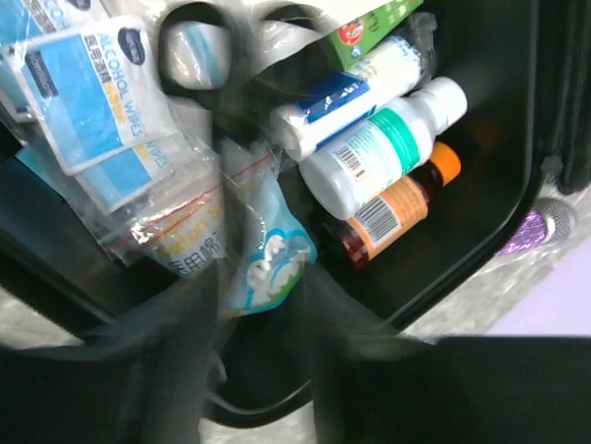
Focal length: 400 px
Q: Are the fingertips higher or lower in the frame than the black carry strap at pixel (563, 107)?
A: lower
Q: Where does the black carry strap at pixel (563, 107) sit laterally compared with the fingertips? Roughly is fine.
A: 6 inches to the right
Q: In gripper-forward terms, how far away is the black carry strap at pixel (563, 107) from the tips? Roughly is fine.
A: 3 inches
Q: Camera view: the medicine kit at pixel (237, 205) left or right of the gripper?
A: left
